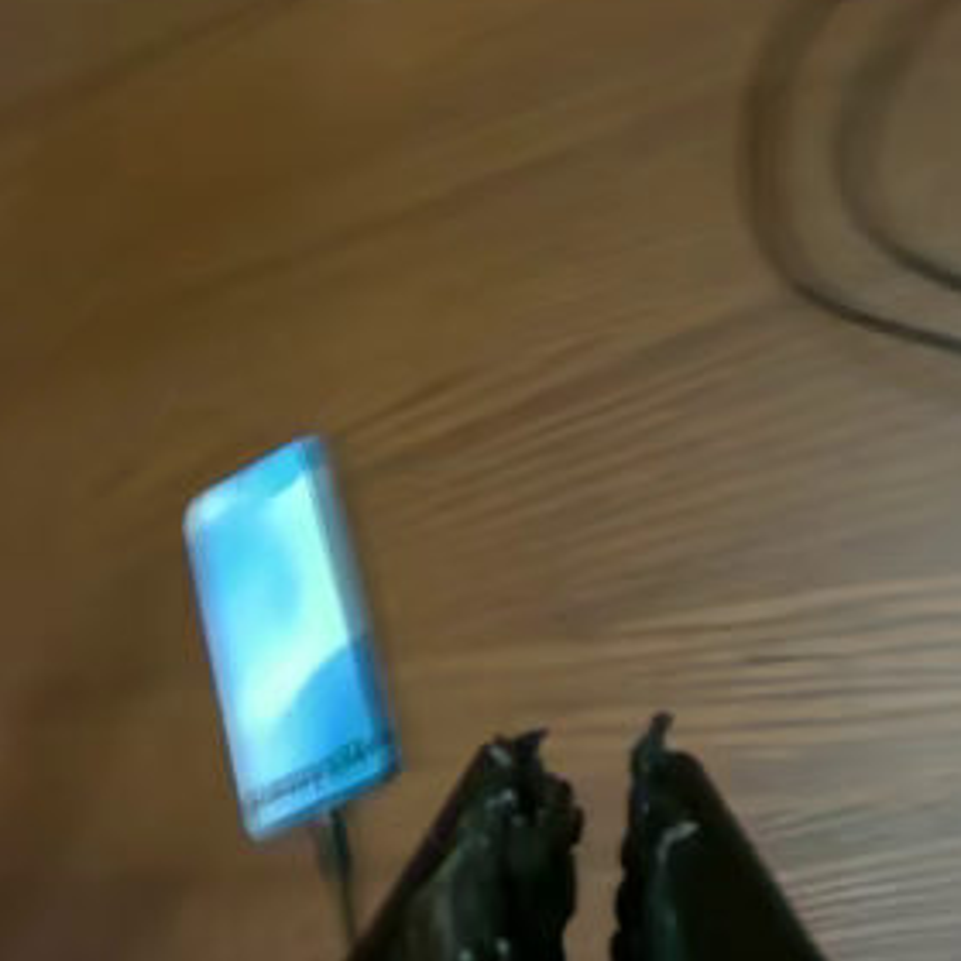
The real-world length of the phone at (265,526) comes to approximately 15.6 cm.
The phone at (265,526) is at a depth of 50.1 cm.
